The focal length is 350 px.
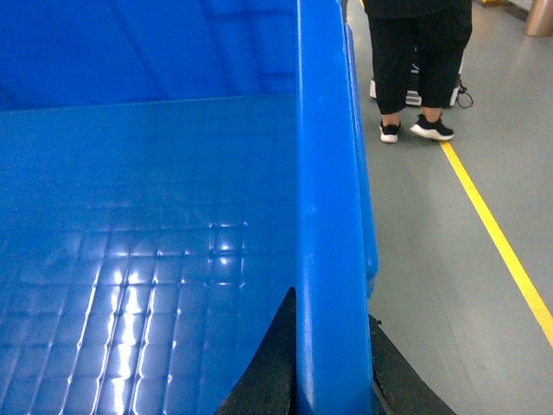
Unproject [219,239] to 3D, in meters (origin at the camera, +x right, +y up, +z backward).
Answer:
(-0.048, -0.019, -0.261)

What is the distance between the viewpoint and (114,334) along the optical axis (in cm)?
23.6

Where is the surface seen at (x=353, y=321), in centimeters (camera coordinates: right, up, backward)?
(1.5, -2.2, -7.2)

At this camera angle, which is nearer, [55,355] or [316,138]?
[316,138]

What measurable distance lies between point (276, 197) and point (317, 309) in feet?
0.660

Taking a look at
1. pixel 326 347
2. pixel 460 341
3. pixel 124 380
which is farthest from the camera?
pixel 460 341

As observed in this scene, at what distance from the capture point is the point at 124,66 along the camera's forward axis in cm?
27.7

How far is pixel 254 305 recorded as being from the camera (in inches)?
9.27

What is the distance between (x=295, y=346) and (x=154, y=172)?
0.254 meters

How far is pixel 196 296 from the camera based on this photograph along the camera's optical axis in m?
0.242

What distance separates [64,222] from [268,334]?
26.8cm

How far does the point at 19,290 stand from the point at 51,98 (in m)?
0.182

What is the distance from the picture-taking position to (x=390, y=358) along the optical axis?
2.77 inches

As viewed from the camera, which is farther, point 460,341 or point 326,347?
point 460,341

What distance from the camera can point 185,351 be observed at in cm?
22.6

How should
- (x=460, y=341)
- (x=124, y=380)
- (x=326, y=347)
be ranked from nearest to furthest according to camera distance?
(x=326, y=347)
(x=124, y=380)
(x=460, y=341)

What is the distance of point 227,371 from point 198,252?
8.6 cm

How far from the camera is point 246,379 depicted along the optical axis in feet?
0.219

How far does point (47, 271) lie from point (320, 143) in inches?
10.33

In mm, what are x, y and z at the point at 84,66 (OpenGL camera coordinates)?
(-166, 123, -285)

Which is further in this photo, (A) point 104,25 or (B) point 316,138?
(A) point 104,25

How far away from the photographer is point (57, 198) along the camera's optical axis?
29.0cm

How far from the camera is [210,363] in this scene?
22.1 centimetres
